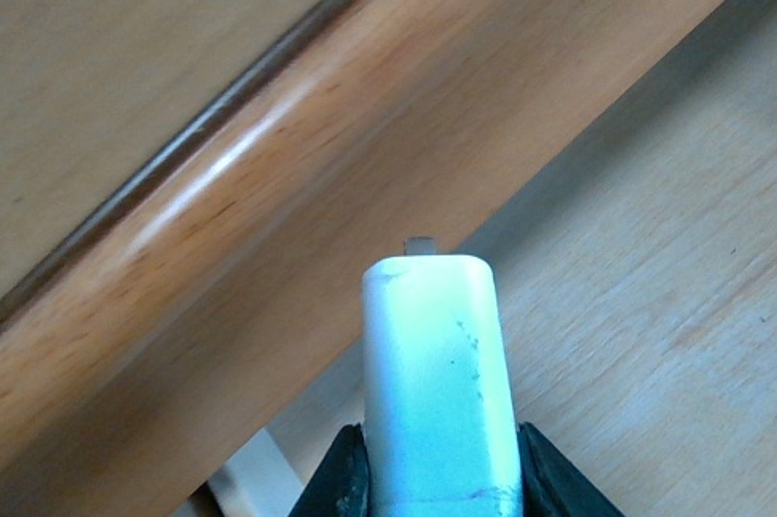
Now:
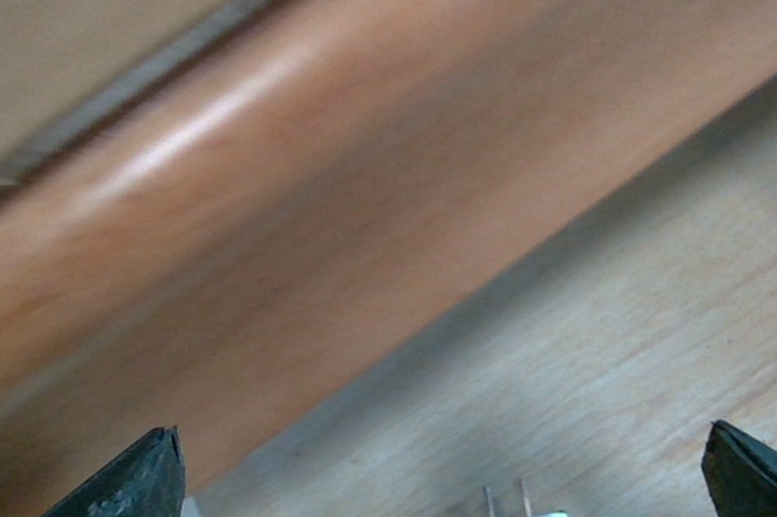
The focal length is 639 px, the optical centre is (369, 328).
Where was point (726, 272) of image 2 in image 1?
[716, 180]
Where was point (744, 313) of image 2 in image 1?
[735, 214]
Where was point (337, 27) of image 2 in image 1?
[404, 4]
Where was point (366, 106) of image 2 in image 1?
[426, 54]
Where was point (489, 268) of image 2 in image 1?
[511, 184]
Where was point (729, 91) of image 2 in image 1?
[688, 18]
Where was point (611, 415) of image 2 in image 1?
[629, 316]
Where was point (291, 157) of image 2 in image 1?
[381, 94]
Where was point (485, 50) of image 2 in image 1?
[499, 7]
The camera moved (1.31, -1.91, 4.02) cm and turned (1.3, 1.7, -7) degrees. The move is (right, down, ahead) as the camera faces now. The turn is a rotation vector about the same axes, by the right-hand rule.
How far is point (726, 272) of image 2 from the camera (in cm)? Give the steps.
In image 1: (716, 180)
Lens distortion: small
Without the rotation = (716, 180) rotated by (-1.3, -1.7, 7) degrees = (705, 239)
Parallax in y = 239 - 272 = -33 px
Pixels from centre = 239 - 328 = -89 px
Depth = (focal length * move down - pixels from centre * move ahead) / parallax = (639 * (-1.91) - (-89) * 4.02) / (-33) = (-1220.49 - (-357.78)) / (-33) = -862.71 / (-33) = 26.1 cm
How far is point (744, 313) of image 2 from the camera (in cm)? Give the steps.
In image 1: (735, 214)
Lens distortion: small
Without the rotation = (735, 214) rotated by (-1.3, -1.7, 7) degrees = (719, 274)
Parallax in y = 274 - 313 = -39 px
Pixels from centre = 274 - 328 = -54 px
Depth = (focal length * move down - pixels from centre * move ahead) / parallax = (639 * (-1.91) - (-54) * 4.02) / (-39) = (-1220.49 - (-217.08)) / (-39) = -1003.41 / (-39) = 25.7 cm
